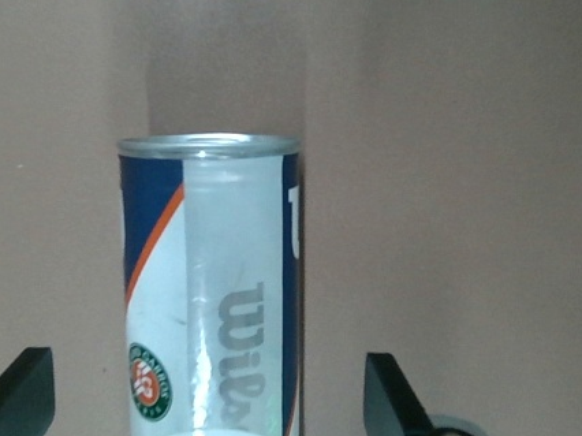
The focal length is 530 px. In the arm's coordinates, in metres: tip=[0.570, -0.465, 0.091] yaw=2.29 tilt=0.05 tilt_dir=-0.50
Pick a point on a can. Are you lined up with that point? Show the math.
Can: at (209, 198)
Spot straight below the gripper: (217, 349)
Gap right in the picture ≈ -0.001 m
Gap up in the picture ≈ 0.054 m
Picture right, in the arm's axes = (cos(yaw), sin(yaw)) = (cos(2.29), sin(2.29)) = (-0.659, 0.752)
Picture up, in the arm's axes = (-sin(yaw), cos(yaw)) = (-0.752, -0.659)
Move = gap right × picture right + gap up × picture up = -0.001 × (-0.659, 0.752) + 0.054 × (-0.752, -0.659) = (-0.040, -0.036) m
Goal = tip + move = (0.570, -0.465) + (-0.040, -0.036) = (0.530, -0.501) m
Distance to move = √((-0.040)² + (-0.036)²) = 0.054 m
Lined up (within 0.02 m)? 0.054 ≥ 0.02, so no
